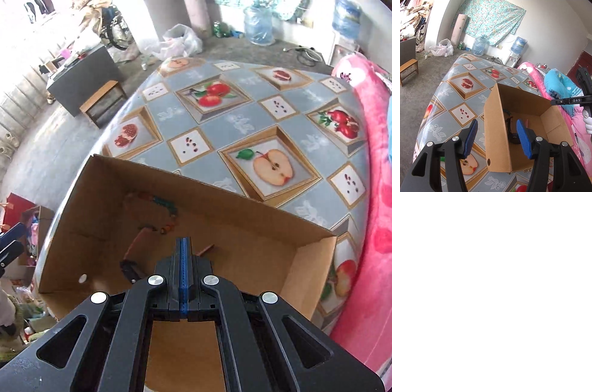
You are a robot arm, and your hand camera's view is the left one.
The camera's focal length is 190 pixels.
Could you estimate how far the table @ x=241, y=121 is from the camera? Use mm. Roughly is fine. Tell me briefly.

Looks like 321 mm.

How far are the point at x=118, y=78 and the table @ x=241, y=121 from each other? Use mm. Roughly is fine. Tell me briefly.

Just about 1381 mm.

Determine whether the point at x=118, y=78 or the point at x=153, y=82 is closer to the camera. Answer in a sentence.

The point at x=153, y=82 is closer to the camera.

Work out how far the point at x=61, y=94 is from the camera's viewpoint. Use mm. Roughly is fine. Tell me briefly.

Roughly 960 mm from the viewpoint.

depth check: the point at x=200, y=41 vs the point at x=283, y=102, which is farther
Answer in a sentence.

I'd go with the point at x=200, y=41.

